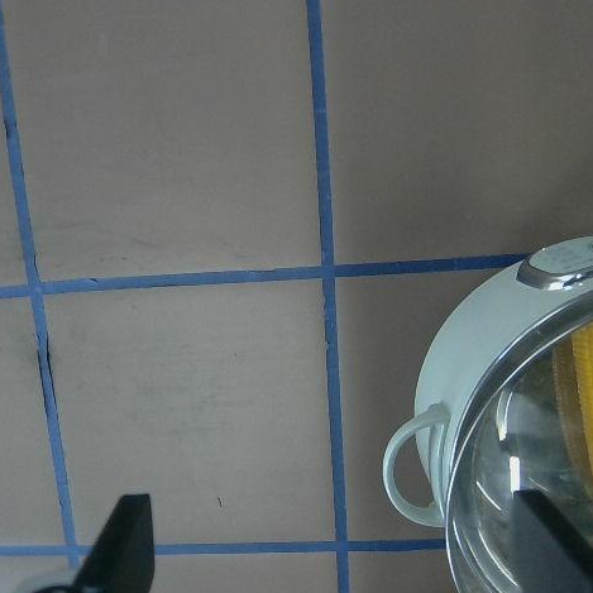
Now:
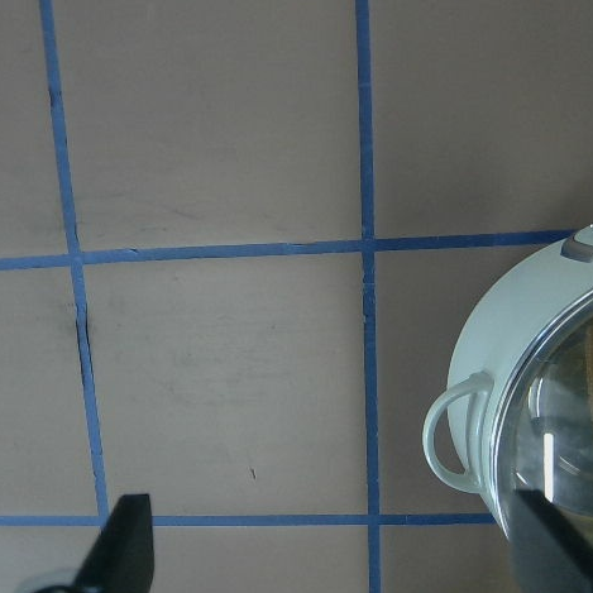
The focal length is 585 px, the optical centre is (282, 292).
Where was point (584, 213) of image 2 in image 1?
[547, 234]
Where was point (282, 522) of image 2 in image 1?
[251, 551]
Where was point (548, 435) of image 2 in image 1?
[513, 459]
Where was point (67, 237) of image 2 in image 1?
[26, 267]
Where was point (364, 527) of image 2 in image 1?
[333, 554]
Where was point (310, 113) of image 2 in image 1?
[266, 139]
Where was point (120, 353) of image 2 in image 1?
[83, 383]
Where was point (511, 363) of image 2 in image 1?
[466, 395]
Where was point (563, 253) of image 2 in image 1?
[518, 278]
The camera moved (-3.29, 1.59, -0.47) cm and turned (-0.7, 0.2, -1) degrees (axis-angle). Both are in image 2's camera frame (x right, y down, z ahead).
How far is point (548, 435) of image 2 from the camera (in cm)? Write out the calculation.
Same point in image 1: (513, 459)
Lens distortion: small
With the camera's turn undone = (513, 459) rotated by (0.7, -0.2, 1) degrees = (507, 455)
Disparity in x = 507 - 548 = -41 px
Pixels from centre = 507 - 282 = 225 px
Depth = (focal length × move right - pixels from centre × move ahead) / disparity = (585 × (-3.29) - 225 × (-0.47)) / (-41) = (-1924.65 - (-105.75)) / (-41) = -1818.9 / (-41) = 44.4 cm
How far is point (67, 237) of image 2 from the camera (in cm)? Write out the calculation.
Same point in image 1: (26, 267)
Lens distortion: small
With the camera's turn undone = (26, 267) rotated by (0.7, -0.2, 1) degrees = (24, 255)
Disparity in x = 24 - 67 = -43 px
Pixels from centre = 24 - 282 = -258 px
Depth = (focal length × move right - pixels from centre × move ahead) / disparity = (585 × (-3.29) - (-258) × (-0.47)) / (-43) = (-1924.65 - 121.26) / (-43) = -2045.91 / (-43) = 47.6 cm
